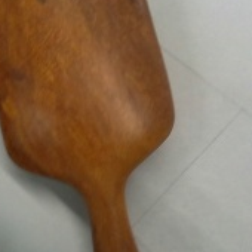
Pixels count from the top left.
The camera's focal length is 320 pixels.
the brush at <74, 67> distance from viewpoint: 14.2 centimeters.
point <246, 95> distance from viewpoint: 18.9 centimeters.
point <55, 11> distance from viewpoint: 14.8 centimeters.
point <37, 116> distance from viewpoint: 13.8 centimeters.
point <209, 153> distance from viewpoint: 17.7 centimeters.
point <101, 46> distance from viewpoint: 14.5 centimeters.
